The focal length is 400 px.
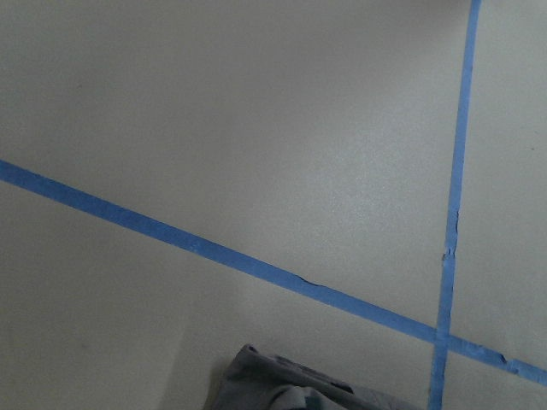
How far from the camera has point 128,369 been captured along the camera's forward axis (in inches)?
7.75

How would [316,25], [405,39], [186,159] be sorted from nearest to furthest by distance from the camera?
[186,159], [316,25], [405,39]

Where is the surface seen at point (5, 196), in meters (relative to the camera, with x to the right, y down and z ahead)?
(-0.140, -0.006, 0.206)

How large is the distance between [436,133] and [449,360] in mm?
168

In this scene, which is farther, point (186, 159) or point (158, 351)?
point (186, 159)

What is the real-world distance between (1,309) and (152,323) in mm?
71

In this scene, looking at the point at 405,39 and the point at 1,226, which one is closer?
the point at 1,226

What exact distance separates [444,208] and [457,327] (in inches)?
3.29

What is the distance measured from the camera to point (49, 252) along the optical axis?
0.668ft

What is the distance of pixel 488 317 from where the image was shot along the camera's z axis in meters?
0.270

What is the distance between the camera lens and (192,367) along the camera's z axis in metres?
0.205

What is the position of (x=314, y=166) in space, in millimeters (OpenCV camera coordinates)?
(28, -27, 269)

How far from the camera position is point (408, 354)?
24.3 cm

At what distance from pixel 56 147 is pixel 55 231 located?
5.0cm

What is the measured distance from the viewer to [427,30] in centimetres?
35.2

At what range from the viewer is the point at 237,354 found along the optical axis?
8.39 inches

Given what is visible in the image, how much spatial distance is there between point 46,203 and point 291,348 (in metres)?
0.154

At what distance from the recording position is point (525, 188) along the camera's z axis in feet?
1.063

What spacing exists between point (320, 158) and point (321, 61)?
3.27 inches

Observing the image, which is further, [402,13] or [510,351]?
[402,13]

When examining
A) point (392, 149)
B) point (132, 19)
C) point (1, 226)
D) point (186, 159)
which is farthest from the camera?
point (392, 149)

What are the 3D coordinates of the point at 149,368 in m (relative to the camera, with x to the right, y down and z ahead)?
(-0.062, 0.081, 0.200)

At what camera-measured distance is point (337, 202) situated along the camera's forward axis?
26.5cm
